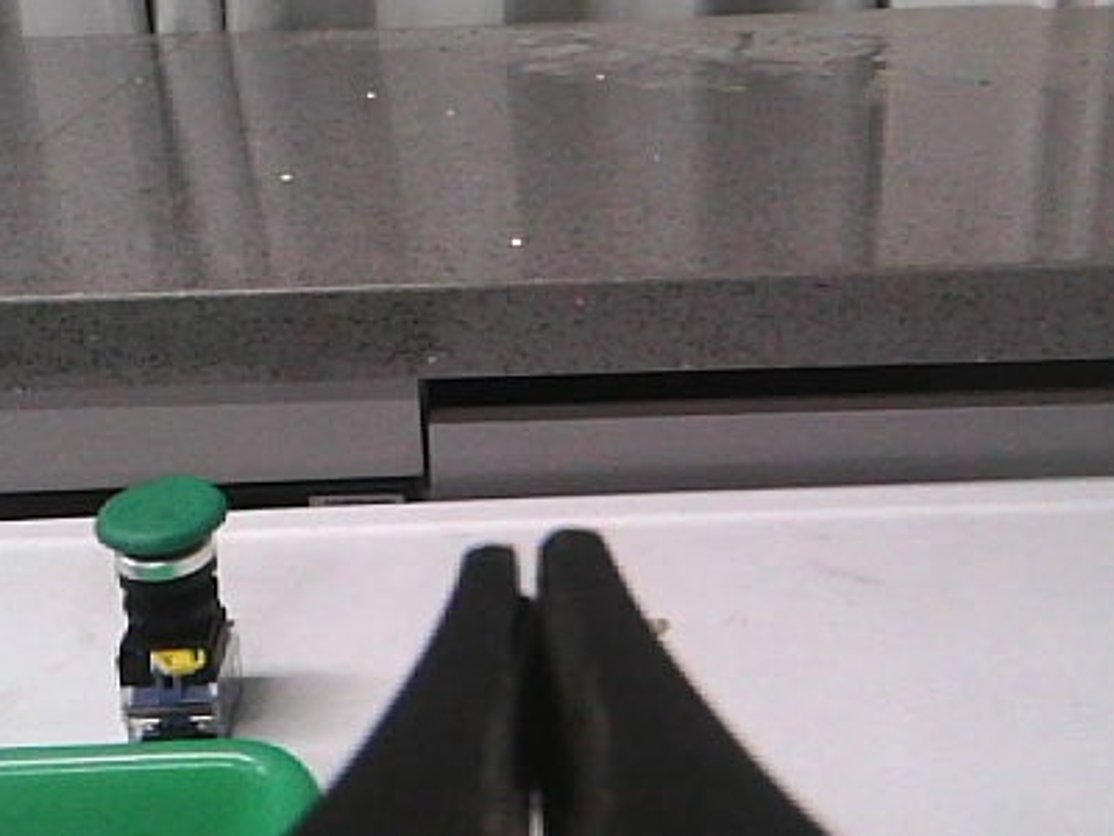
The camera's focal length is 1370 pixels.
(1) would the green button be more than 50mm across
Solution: Nope.
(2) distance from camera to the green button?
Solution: About 408mm.
